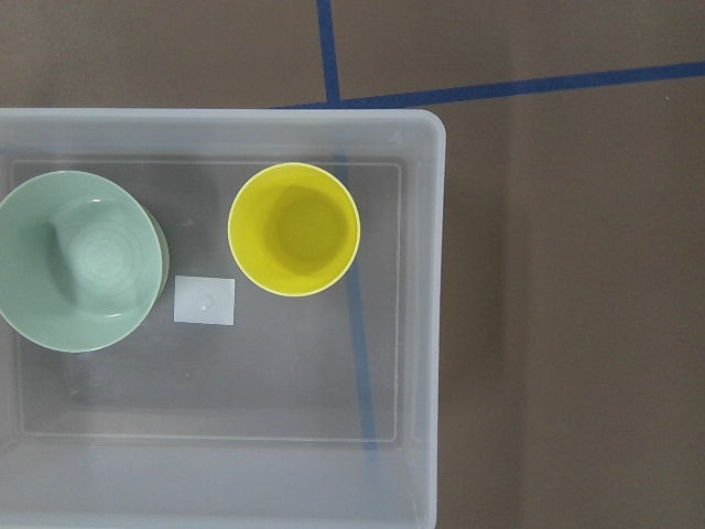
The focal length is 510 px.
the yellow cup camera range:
38.0 centimetres
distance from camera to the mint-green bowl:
38.5 centimetres
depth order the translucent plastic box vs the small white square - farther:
the small white square
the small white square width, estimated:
4.7 centimetres
